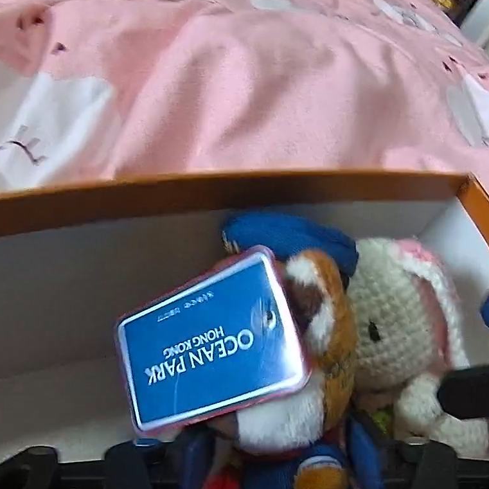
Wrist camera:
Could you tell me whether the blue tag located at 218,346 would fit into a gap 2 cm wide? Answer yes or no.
No.
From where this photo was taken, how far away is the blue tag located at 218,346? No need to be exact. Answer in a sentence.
The blue tag located at 218,346 appears at a camera distance of 13 cm.
